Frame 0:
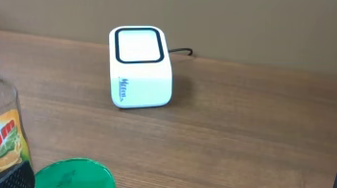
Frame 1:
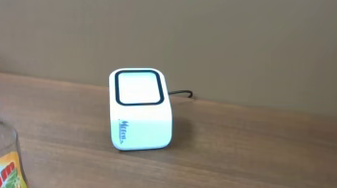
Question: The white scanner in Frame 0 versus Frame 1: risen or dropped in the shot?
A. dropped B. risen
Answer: B

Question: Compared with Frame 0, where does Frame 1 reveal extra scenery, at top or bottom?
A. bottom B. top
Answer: B

